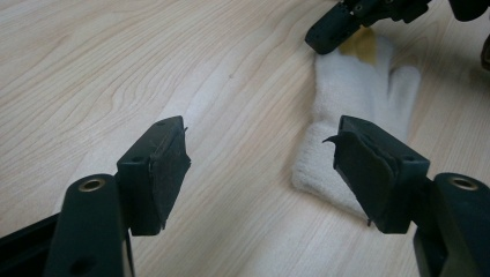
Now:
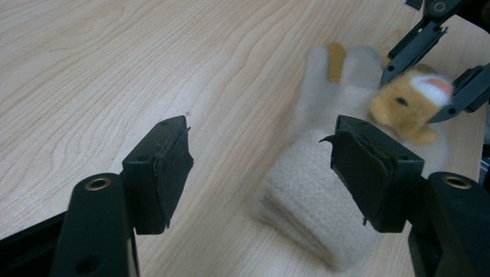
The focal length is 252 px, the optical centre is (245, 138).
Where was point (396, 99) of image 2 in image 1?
moved
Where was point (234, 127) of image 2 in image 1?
[272, 92]
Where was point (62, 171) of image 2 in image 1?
[120, 112]
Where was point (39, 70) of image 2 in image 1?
[104, 28]
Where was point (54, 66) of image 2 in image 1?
[116, 25]
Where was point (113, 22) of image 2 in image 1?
out of view
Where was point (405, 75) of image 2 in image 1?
moved
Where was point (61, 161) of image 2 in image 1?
[119, 103]
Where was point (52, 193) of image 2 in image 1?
[111, 129]
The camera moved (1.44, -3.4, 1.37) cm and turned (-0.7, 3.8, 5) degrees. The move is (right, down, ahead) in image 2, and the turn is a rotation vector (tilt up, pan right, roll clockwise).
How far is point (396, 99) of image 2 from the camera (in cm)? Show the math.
In image 1: it moved, so can't triangulate
Depth ≈ 12.8 cm
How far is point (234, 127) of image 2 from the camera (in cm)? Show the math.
In image 1: (272, 92)
Lens distortion: small
Corrected for the turn = (272, 92) rotated by (0.7, -3.8, -5) degrees = (251, 88)
Shift in y = 88 - 127 = -39 px
Pixels from centre = 88 - 138 = -50 px
Depth = (focal length · move down - pixels from centre · move ahead) / shift = (252 · (-3.4) - (-50) · 1.37) / (-39) = (-856.8 - (-68.5)) / (-39) = -788.3 / (-39) = 20.2 cm
